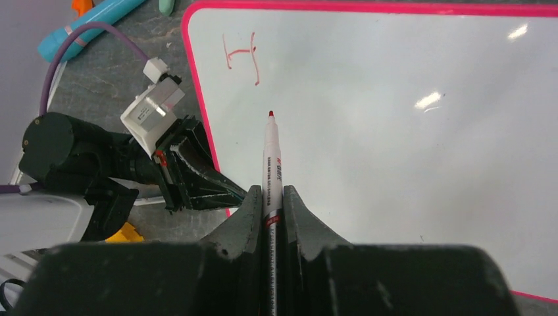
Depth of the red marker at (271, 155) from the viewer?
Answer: 14.8cm.
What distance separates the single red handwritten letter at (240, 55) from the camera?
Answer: 22.7cm.
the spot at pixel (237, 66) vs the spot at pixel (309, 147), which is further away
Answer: The spot at pixel (309, 147).
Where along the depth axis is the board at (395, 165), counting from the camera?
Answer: 25.9cm.
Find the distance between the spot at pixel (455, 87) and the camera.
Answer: 20.1cm.
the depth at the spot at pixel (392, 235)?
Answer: 32.2cm.
